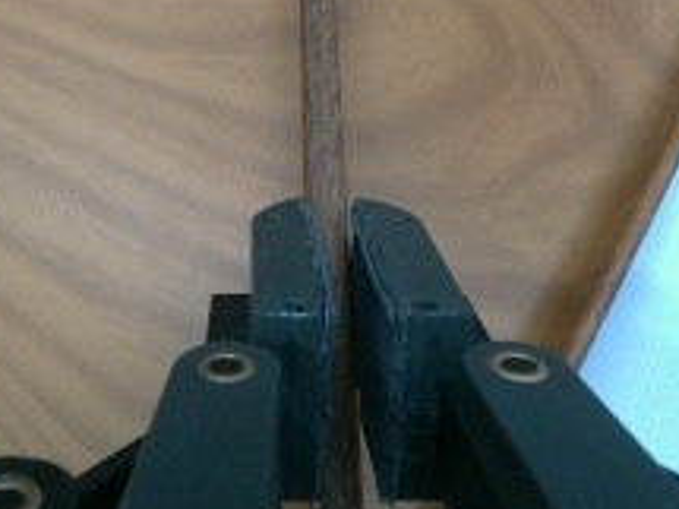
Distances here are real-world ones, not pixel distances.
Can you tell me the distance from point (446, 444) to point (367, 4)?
0.338ft

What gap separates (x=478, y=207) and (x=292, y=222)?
0.05m

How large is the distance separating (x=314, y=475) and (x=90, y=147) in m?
0.08

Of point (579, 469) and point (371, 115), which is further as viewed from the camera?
point (371, 115)

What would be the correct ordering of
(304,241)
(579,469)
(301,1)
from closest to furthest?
(579,469) < (304,241) < (301,1)

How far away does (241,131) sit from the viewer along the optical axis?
0.14m

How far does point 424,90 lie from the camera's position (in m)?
0.14

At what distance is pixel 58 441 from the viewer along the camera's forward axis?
113 mm

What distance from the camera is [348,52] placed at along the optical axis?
145 millimetres

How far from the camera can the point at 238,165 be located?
0.13 metres

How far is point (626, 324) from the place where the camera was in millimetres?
133

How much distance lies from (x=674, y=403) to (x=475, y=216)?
0.05 m

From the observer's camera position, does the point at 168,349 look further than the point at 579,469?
Yes

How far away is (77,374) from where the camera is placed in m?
0.12

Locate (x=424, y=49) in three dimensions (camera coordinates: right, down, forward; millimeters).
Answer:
(18, -44, 146)

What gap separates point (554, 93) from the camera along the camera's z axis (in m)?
0.15

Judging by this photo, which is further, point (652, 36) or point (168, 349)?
point (652, 36)

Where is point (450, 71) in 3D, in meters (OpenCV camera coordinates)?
(0.023, -0.039, 0.145)

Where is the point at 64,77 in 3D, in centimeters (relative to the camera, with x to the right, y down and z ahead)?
(-5.7, -3.7, 13.6)

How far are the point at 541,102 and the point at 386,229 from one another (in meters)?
0.07

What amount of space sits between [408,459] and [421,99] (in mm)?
83

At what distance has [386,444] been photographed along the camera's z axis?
0.266 ft

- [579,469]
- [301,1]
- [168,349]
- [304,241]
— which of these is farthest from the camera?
[301,1]
